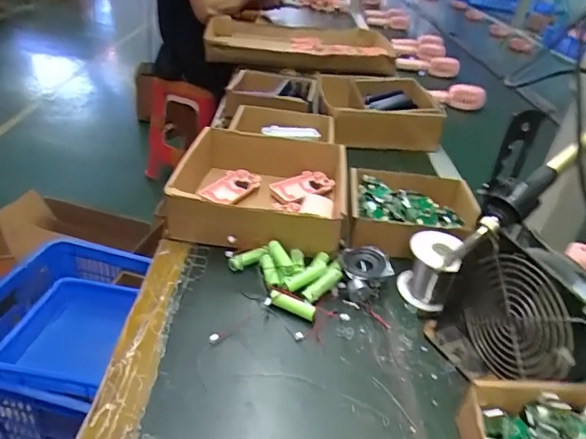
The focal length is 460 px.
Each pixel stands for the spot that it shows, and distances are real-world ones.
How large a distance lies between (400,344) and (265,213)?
0.197 metres

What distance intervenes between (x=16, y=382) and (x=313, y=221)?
61.7cm

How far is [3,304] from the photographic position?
1.009 meters

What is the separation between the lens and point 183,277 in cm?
50.5

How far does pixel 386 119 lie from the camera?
78.9 centimetres

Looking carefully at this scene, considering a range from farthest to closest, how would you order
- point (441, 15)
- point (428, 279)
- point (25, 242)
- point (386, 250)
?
1. point (441, 15)
2. point (25, 242)
3. point (386, 250)
4. point (428, 279)

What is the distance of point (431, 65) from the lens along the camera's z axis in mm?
1185

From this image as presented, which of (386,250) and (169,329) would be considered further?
(386,250)

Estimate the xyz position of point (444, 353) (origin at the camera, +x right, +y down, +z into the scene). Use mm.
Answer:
(146, 129, 439)

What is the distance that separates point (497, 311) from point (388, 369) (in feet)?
0.369

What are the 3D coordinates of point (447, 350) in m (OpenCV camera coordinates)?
(0.150, 0.127, 0.442)

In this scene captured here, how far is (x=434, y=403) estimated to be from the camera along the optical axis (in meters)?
0.400

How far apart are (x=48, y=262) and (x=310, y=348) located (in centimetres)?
93.0

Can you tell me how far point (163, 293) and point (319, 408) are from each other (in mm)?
199

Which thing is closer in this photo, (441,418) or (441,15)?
(441,418)

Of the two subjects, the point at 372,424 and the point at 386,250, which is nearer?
the point at 372,424

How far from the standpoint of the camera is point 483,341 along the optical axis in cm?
41.5

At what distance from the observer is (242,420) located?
373 millimetres

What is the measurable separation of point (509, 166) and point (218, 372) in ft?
0.991

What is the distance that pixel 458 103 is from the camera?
1.108 meters

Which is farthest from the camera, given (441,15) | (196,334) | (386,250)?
(441,15)

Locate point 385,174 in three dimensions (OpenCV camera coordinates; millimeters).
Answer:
(129, -63, 634)

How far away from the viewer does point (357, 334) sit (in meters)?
0.455
